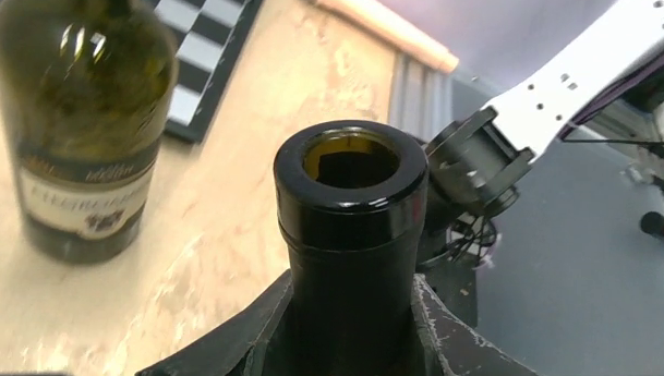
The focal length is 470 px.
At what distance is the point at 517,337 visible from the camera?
0.480 metres

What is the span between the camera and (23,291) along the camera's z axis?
1.088 ft

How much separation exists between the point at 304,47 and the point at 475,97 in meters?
0.266

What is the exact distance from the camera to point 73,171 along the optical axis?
0.246 m

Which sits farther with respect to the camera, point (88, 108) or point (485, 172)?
point (485, 172)

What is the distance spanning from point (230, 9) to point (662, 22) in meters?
0.415

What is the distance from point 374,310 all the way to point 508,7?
0.629 metres

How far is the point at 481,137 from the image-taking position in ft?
1.296

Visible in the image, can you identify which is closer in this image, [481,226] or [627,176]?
[481,226]

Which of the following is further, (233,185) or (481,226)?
(481,226)

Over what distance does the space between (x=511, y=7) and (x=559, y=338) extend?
1.417 ft

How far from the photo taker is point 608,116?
819 mm

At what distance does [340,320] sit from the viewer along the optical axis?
100 mm

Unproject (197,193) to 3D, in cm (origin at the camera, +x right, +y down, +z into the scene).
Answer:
(-11.5, 0.5, 42.0)

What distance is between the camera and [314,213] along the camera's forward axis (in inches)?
3.23

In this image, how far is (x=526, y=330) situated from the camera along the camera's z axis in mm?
490

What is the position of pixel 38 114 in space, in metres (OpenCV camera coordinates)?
(-0.126, -0.031, 0.216)

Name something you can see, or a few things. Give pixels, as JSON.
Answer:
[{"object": "bottle", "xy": [350, 189]}]
